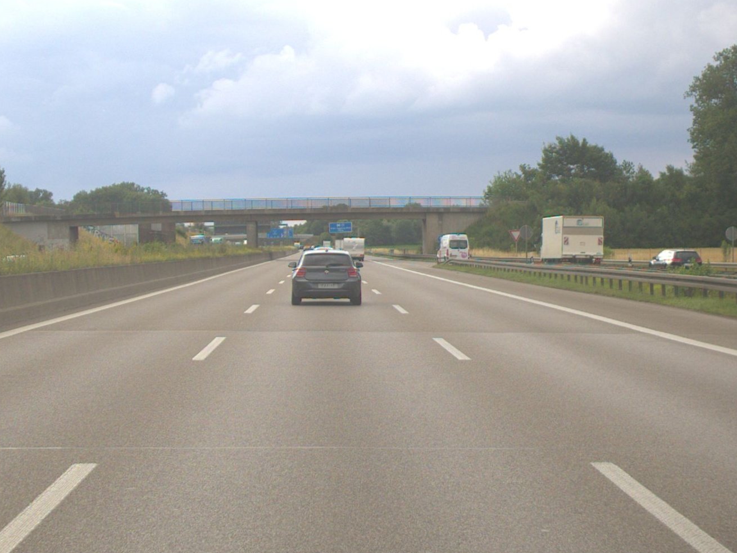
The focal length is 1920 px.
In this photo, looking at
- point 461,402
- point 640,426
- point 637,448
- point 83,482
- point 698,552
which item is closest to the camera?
point 698,552

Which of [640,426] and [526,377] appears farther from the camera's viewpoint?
[526,377]

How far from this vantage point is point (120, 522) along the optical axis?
1039 centimetres

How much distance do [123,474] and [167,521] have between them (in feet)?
7.08

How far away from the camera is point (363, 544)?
966cm

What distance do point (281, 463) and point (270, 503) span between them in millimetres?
1914

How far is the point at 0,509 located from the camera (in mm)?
10889

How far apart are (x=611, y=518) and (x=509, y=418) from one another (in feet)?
19.3

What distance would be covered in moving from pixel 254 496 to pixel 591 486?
2179 mm

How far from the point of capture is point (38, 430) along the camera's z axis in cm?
1540

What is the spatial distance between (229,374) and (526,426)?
6.92 m

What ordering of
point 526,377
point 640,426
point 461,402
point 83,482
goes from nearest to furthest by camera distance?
1. point 83,482
2. point 640,426
3. point 461,402
4. point 526,377

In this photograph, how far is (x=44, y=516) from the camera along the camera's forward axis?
1065 cm

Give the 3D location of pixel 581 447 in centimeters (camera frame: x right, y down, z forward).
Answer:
(158, 126, 1435)

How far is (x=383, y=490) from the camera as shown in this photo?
11.8 meters

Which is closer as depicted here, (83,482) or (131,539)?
(131,539)

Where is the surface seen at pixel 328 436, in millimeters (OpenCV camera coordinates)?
(-308, 1241, 14993)

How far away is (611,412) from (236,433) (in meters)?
3.92

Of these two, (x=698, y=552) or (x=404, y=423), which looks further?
(x=404, y=423)

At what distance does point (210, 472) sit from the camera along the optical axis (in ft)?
41.5

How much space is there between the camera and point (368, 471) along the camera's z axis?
42.0 ft

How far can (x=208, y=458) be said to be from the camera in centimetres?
1357

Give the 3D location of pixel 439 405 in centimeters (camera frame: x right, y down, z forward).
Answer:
(66, 119, 1793)
